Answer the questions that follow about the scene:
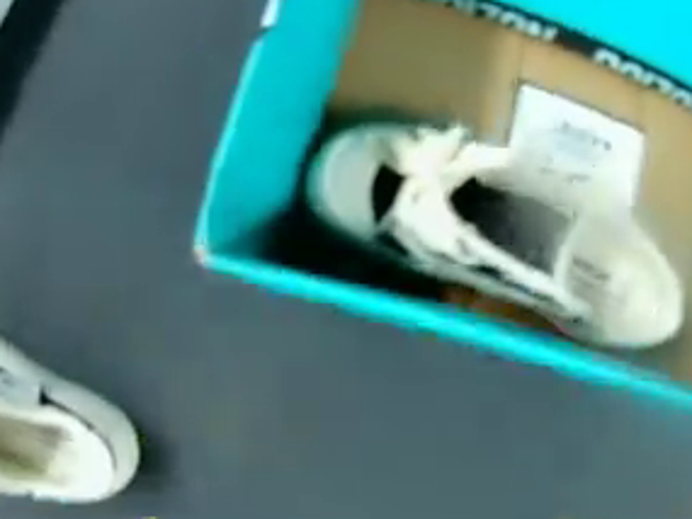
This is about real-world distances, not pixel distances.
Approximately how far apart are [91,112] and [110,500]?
1.057 feet

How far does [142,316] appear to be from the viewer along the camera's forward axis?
1.198 ft

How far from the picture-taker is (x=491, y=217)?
1.094ft

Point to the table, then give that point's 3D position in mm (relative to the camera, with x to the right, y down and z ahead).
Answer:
(10, 415), at (-229, 94, 284)

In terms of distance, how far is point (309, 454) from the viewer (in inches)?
13.62

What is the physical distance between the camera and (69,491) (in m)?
0.30

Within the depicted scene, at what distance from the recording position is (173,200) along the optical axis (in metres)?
0.38

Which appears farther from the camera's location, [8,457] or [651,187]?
[651,187]

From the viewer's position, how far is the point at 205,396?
1.164 ft

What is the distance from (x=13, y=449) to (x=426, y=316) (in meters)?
0.32

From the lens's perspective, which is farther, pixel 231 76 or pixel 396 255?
pixel 231 76

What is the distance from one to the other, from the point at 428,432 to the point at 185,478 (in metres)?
0.18

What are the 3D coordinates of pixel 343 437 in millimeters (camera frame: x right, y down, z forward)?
(-2, 124, 346)

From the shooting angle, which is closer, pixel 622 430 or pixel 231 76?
pixel 622 430

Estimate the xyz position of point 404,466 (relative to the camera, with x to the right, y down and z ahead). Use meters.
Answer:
(0.041, 0.146, 0.342)

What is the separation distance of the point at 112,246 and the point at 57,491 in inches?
7.46

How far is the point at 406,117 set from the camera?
14.85 inches

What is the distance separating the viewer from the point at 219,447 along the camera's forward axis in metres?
0.35
